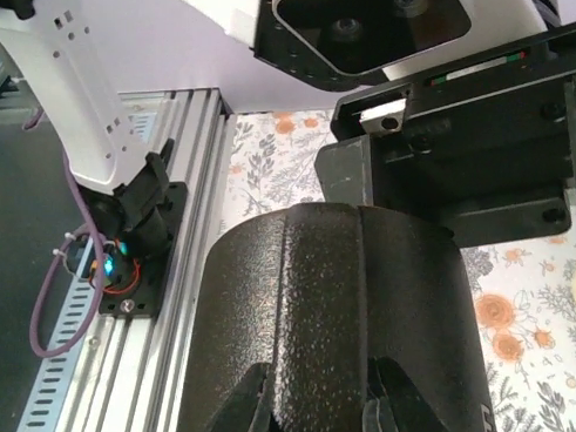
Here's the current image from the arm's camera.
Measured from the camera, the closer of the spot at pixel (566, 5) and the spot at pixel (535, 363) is the spot at pixel (535, 363).
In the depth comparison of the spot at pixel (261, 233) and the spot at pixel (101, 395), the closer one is the spot at pixel (261, 233).
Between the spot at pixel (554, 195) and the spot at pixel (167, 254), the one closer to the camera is the spot at pixel (554, 195).
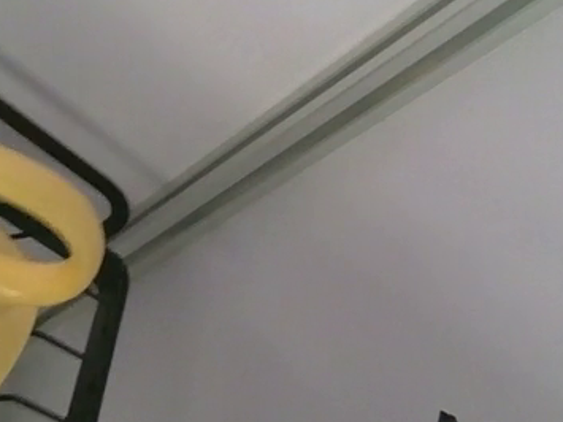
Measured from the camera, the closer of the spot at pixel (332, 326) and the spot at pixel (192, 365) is the spot at pixel (332, 326).
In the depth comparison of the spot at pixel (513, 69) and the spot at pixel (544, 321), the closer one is the spot at pixel (544, 321).
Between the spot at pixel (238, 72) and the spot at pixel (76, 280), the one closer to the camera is the spot at pixel (76, 280).
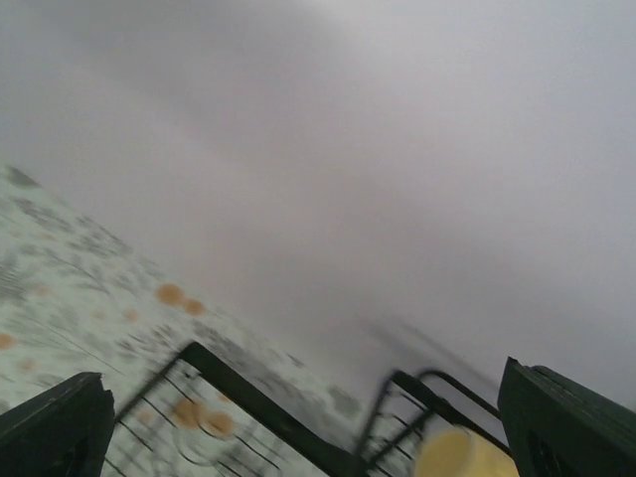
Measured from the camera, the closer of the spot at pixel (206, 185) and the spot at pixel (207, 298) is the spot at pixel (206, 185).
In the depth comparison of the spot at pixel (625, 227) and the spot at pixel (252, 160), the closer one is the spot at pixel (625, 227).
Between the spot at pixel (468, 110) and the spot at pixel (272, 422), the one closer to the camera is the spot at pixel (468, 110).
